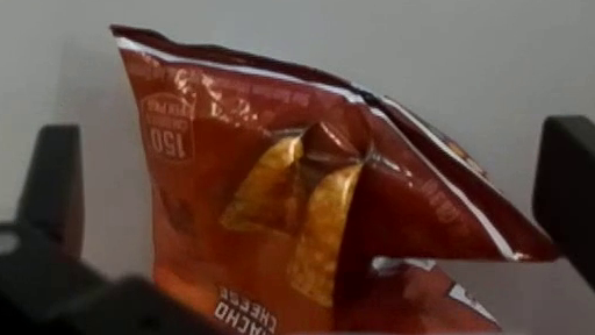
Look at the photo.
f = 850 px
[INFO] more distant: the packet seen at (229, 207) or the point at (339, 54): the point at (339, 54)
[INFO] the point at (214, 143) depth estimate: 8.7 inches
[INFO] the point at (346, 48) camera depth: 10.8 inches
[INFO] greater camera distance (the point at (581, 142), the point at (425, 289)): the point at (425, 289)
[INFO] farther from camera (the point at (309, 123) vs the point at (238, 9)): the point at (238, 9)
